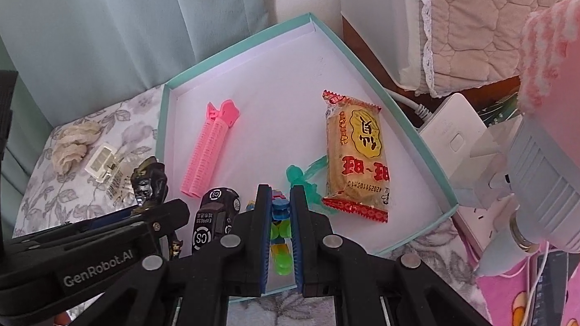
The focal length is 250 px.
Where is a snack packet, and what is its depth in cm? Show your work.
Location: (355, 152)
Edge pixels: (326, 156), (385, 156)
Span in pixels = 385 - 326 = 59 px
Real span: about 4.3 cm
Depth = focal length * real span / span in pixels = 250 * 4.3 / 59 = 18.2 cm
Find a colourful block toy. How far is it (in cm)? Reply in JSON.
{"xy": [279, 230], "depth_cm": 12.0}
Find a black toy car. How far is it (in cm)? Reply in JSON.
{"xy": [213, 213], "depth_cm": 18.5}
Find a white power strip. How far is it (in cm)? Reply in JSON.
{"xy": [454, 139], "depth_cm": 20.4}
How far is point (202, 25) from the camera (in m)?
0.339
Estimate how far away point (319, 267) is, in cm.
7.0
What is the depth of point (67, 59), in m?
0.319
